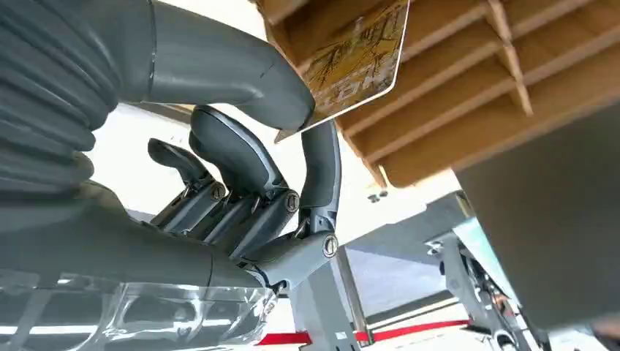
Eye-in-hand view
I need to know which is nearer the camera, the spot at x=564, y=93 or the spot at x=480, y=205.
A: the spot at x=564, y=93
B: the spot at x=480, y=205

A

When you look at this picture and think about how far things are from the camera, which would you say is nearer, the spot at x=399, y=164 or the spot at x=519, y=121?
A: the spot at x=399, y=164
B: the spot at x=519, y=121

B

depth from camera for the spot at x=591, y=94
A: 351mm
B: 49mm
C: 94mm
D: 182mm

D

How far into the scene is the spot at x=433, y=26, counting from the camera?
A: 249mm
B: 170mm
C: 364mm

B

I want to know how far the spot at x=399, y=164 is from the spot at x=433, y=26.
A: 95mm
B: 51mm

A

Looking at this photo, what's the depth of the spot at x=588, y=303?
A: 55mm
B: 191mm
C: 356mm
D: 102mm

B

